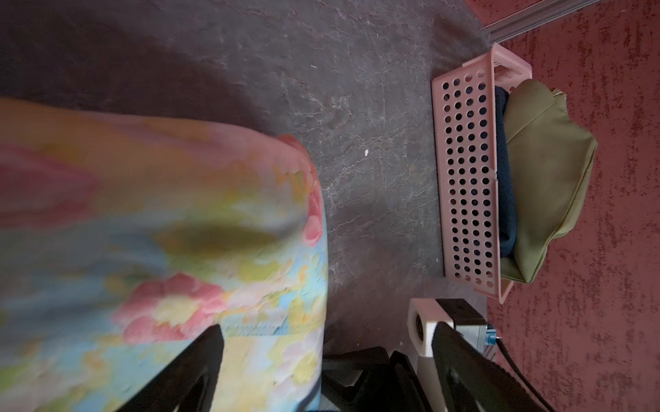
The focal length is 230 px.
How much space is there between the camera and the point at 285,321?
143 millimetres

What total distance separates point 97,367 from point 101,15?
0.524 ft

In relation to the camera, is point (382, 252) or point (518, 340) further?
point (518, 340)

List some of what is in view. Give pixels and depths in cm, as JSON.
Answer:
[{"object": "dark-blue denim skirt", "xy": [505, 179], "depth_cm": 30.8}]

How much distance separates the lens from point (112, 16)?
0.12m

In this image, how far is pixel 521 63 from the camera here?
38.6 cm

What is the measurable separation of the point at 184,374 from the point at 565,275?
73.2cm

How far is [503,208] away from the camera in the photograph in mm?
312

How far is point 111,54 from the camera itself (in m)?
0.12

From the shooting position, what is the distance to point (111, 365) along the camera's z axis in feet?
0.33

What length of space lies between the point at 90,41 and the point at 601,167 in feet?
2.49

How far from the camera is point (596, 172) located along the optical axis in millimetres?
471

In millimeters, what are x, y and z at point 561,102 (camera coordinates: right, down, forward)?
(346, -142, 342)

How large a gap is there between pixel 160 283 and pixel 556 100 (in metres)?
0.51

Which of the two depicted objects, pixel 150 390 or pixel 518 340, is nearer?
pixel 150 390

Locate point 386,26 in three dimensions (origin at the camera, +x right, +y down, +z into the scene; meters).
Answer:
(0.071, -0.201, 0.279)

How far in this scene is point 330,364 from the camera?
0.21 m

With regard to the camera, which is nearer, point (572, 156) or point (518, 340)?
point (572, 156)
